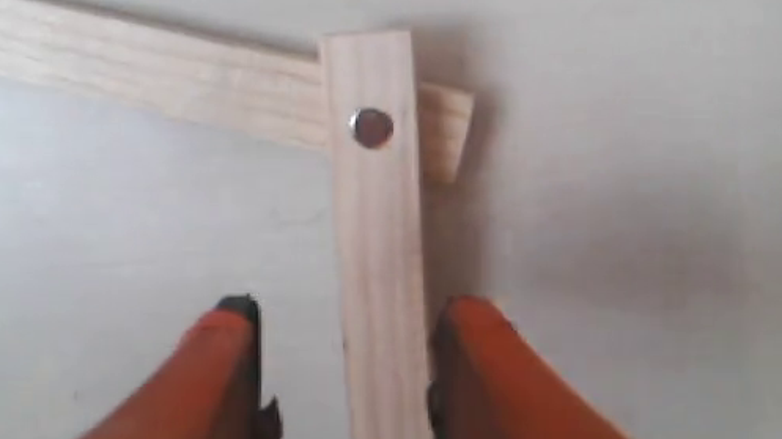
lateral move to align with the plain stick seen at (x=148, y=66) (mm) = 42 left
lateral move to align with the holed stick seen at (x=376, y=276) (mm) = 4 right
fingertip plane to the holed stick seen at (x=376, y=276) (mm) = 26
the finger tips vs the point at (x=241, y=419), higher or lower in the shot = higher
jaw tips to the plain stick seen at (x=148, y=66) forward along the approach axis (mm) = 53
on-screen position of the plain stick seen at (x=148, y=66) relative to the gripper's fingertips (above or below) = above
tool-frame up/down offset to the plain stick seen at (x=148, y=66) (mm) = 32 up
